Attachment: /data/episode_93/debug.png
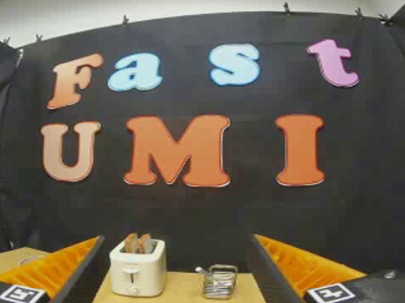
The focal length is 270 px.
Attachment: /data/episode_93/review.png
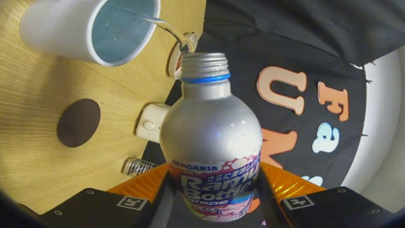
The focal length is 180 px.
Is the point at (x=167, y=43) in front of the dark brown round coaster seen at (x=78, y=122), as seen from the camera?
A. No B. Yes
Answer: A
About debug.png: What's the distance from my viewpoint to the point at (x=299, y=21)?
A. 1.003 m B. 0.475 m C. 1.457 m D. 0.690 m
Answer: A
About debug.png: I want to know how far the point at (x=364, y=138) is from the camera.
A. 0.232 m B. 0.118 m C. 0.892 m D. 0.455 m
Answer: C
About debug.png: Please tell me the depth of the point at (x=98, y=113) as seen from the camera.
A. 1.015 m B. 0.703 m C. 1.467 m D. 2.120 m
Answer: A
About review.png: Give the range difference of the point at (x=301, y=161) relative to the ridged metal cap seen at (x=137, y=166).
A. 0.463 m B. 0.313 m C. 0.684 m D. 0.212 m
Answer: B
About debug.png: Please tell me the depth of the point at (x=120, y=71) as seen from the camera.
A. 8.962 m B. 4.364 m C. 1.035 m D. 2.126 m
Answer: C
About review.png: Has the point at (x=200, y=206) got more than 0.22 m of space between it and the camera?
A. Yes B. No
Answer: B
